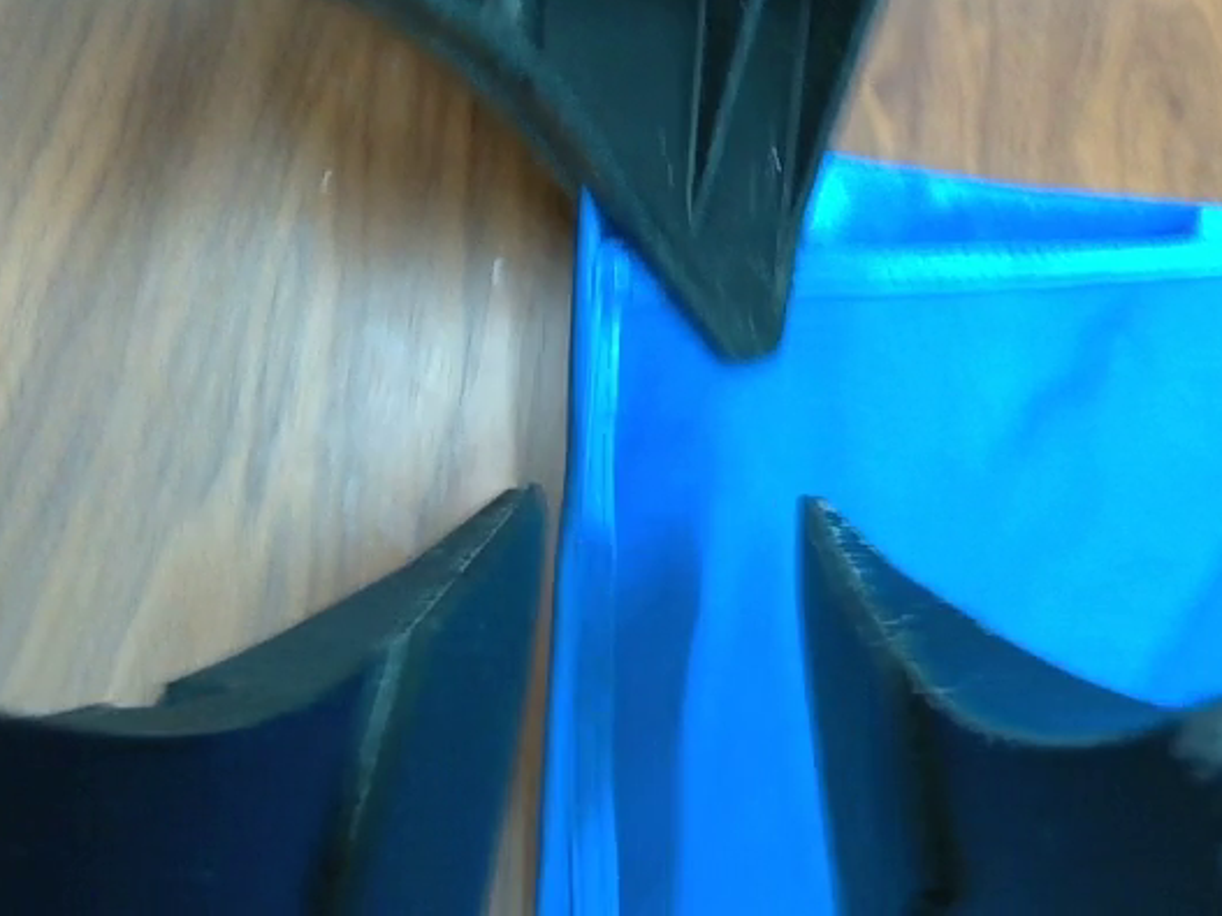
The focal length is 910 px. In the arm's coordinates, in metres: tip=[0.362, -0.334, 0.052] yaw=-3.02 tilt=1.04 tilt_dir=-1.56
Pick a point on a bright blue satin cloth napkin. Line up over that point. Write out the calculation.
Bright blue satin cloth napkin: at (1137, 427)
Where the gripper would land: (643, 519)
Error right in the picture ≈ 0.118 m
Error up in the picture ≈ 0.022 m
Picture right, in the arm's axes = (cos(yaw), sin(yaw)) = (cos(-3.02), sin(-3.02)) = (-0.993, -0.121)
Picture up, in the arm's axes = (-sin(yaw), cos(yaw)) = (0.121, -0.993)
Move = error right * picture right + error up * picture up = 0.118 * (-0.993, -0.121) + 0.022 * (0.121, -0.993) = (-0.115, -0.036) m
Target = tip + move = (0.362, -0.334) + (-0.115, -0.036) = (0.247, -0.370) m
Distance to move = sqrt((-0.115)^2 + (-0.036)^2) = 0.121 m
Lined up already (within 0.02 m)? 0.121 >= 0.02, so no
